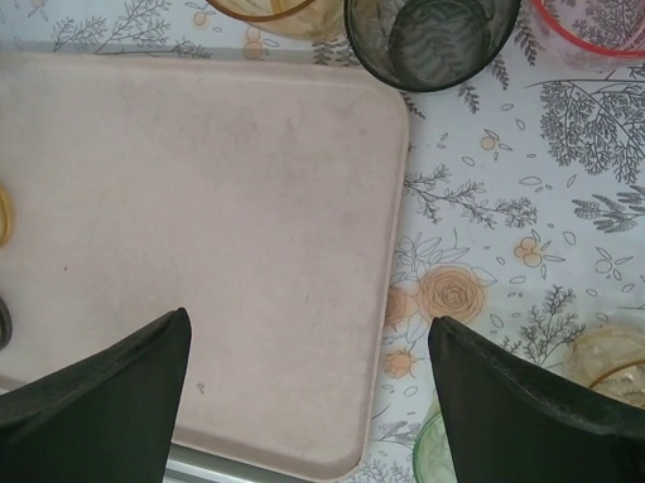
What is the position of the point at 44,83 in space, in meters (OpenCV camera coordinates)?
(-0.203, -0.115, 0.361)

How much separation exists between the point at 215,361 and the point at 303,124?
0.581ft

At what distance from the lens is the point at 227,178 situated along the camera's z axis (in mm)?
330

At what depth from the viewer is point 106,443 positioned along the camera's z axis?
0.088 metres

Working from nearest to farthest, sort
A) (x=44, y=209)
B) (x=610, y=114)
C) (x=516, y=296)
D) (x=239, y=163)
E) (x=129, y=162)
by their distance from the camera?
1. (x=610, y=114)
2. (x=516, y=296)
3. (x=239, y=163)
4. (x=129, y=162)
5. (x=44, y=209)

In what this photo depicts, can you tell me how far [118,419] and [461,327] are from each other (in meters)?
0.085

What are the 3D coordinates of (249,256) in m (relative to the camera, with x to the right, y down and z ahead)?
(-0.049, 0.010, 0.334)

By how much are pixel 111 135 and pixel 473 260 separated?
0.260 metres

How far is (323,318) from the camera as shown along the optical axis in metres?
0.325

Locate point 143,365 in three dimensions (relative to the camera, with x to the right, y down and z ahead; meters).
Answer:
(-0.039, 0.027, 0.107)

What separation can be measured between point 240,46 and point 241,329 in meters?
0.188

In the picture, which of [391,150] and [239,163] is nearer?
[391,150]

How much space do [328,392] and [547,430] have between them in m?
0.270

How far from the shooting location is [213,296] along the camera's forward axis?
34.6 centimetres

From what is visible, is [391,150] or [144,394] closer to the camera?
[144,394]

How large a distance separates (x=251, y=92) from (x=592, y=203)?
21.1cm

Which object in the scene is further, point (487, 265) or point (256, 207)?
point (256, 207)

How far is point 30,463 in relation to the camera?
2.54 inches

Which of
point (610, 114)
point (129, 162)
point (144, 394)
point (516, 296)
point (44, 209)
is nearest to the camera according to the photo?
point (144, 394)

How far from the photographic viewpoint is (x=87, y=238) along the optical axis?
1.212 ft

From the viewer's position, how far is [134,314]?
367 mm

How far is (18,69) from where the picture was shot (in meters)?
0.366

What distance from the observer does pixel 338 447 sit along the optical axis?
0.335 m
